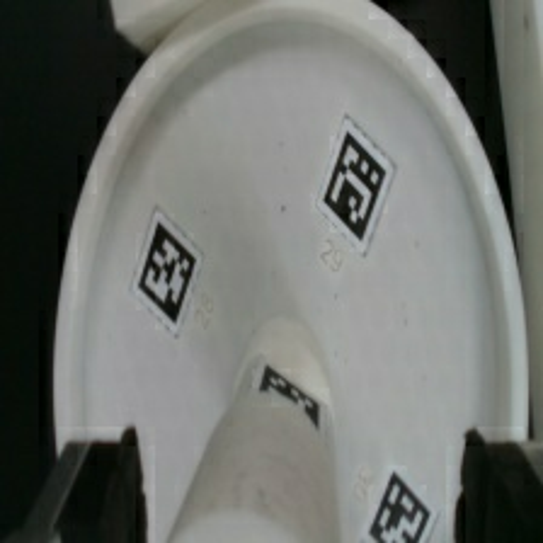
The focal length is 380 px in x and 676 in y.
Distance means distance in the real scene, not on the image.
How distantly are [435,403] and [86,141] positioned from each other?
0.556ft

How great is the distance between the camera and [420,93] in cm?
15.4

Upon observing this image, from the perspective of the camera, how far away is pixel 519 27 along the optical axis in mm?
144

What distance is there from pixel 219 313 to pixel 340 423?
0.198 feet

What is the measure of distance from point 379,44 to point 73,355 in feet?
0.487

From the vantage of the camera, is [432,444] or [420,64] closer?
[420,64]

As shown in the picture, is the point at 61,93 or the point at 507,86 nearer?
the point at 507,86

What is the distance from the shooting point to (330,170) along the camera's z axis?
16.4 cm

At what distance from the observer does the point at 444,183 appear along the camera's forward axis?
161 mm

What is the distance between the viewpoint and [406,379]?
16.7cm

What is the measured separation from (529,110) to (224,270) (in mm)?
126

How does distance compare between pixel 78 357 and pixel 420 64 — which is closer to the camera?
pixel 420 64

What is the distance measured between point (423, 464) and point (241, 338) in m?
0.086

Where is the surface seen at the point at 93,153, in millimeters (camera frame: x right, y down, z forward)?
(-83, -29, 176)

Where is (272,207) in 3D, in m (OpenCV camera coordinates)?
(-0.001, -0.015, 0.166)

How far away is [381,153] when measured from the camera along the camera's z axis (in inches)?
6.38

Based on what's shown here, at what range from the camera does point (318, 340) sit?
169 millimetres

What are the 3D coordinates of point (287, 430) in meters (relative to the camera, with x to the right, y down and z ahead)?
(0.003, 0.022, 0.091)

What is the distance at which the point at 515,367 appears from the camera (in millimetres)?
159

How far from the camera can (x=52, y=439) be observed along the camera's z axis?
18.4 centimetres

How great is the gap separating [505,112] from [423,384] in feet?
0.235
